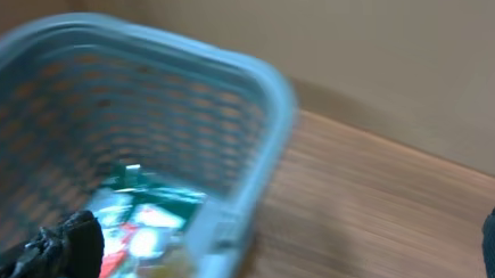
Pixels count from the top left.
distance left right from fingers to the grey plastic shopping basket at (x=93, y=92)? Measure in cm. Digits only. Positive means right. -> -23.3
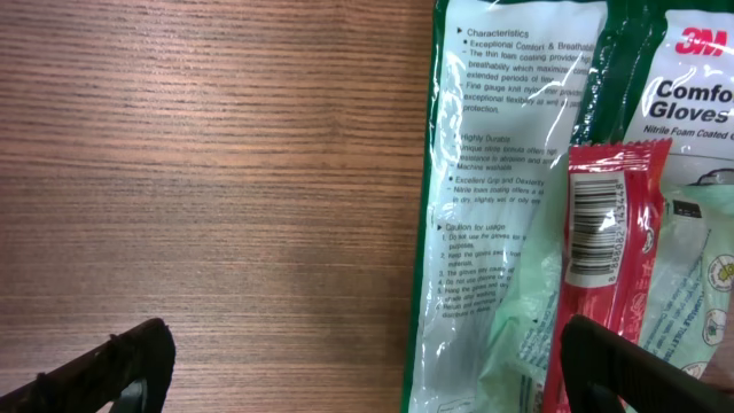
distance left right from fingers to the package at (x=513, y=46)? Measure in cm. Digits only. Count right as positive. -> 4.9
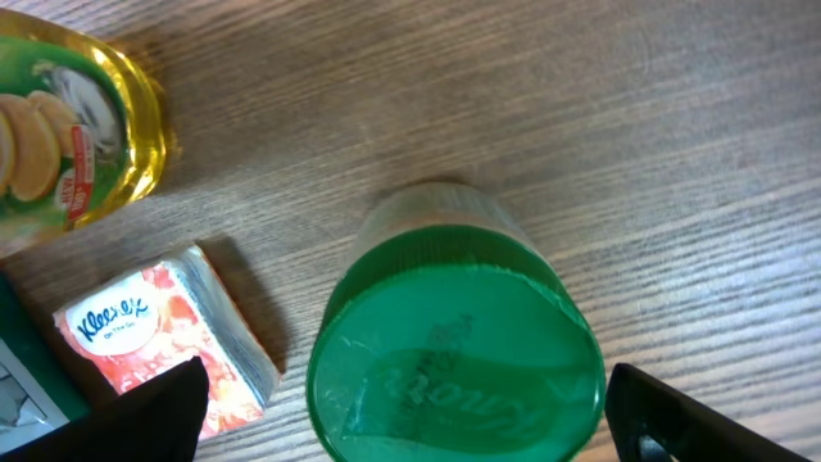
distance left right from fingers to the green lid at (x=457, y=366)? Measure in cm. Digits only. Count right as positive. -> 1.1
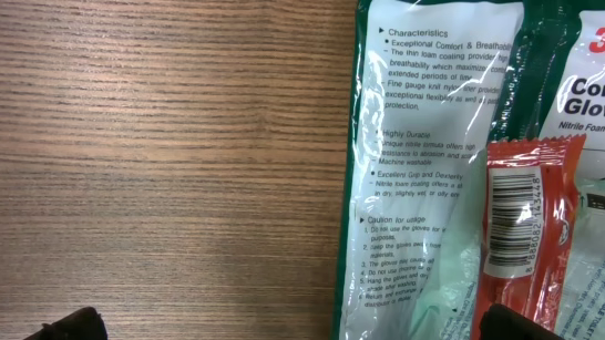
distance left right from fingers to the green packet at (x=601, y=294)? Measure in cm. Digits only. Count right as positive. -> 10.8
